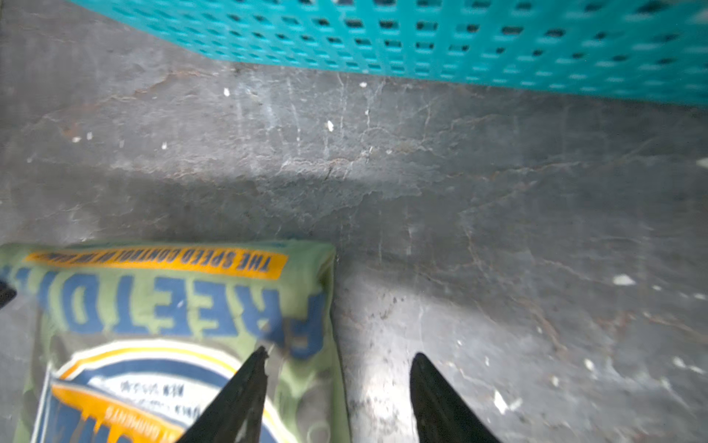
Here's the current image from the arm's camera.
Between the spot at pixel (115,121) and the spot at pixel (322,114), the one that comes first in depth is the spot at pixel (322,114).
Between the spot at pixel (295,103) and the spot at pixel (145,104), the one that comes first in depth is the spot at pixel (295,103).
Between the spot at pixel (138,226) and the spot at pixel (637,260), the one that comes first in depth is the spot at pixel (637,260).
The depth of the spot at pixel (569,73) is 8.7 centimetres.
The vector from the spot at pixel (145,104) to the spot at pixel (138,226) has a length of 7.7 centimetres.
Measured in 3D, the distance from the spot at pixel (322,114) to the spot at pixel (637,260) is 15.7 centimetres.
